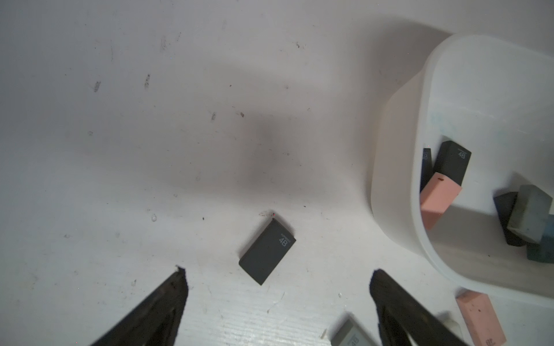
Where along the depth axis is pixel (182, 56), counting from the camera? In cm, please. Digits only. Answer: 17.6
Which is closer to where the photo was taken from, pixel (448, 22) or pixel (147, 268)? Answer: pixel (147, 268)
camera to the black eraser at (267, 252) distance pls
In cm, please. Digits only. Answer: 15.8
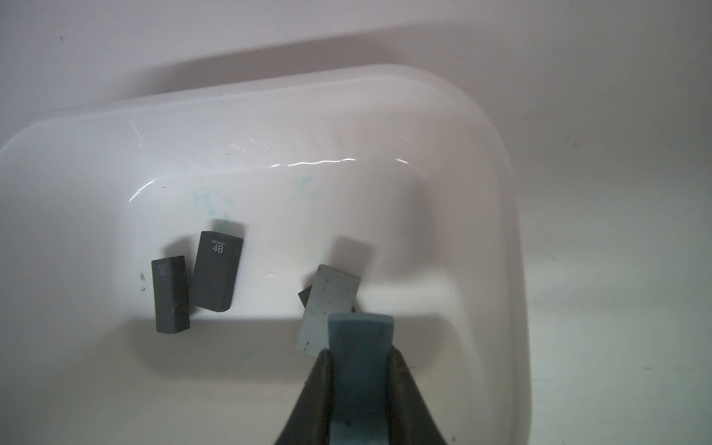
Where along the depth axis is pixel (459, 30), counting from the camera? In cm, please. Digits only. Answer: 15.9
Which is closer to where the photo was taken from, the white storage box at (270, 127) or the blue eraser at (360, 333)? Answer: blue eraser
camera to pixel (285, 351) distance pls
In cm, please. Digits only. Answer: 16.0
